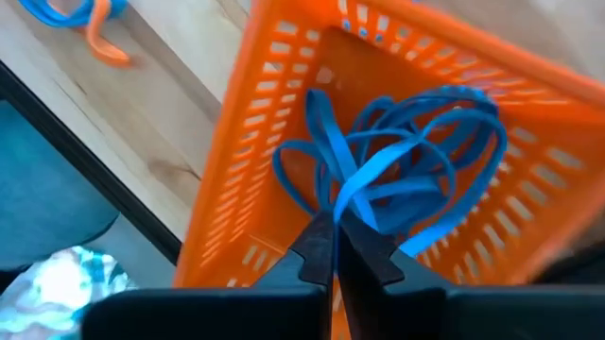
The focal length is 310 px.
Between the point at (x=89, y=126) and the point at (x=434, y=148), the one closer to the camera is the point at (x=434, y=148).
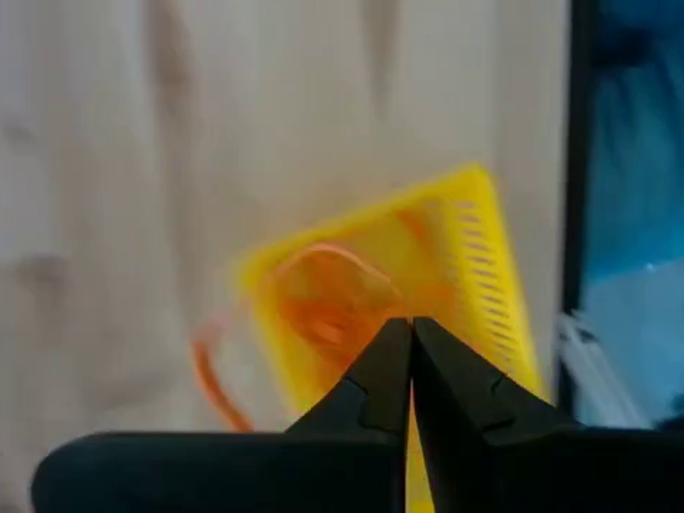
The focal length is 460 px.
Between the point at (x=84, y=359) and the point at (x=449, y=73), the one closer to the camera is the point at (x=84, y=359).
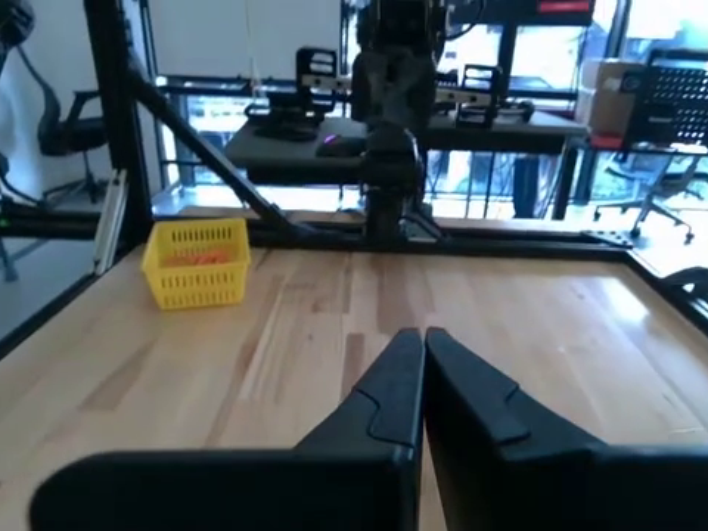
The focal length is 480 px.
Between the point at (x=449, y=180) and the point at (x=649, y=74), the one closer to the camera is the point at (x=649, y=74).
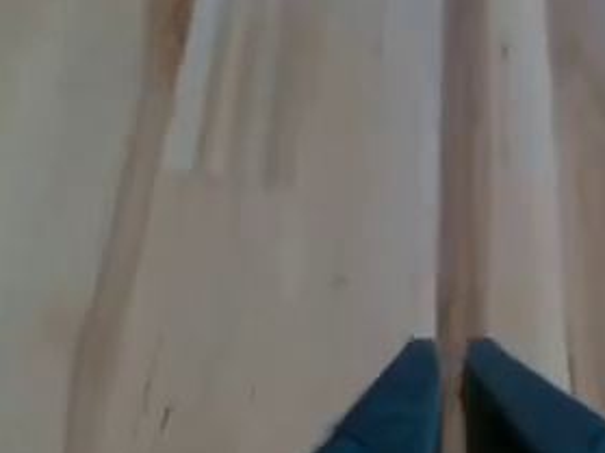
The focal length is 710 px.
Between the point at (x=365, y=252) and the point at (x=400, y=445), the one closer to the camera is the point at (x=400, y=445).
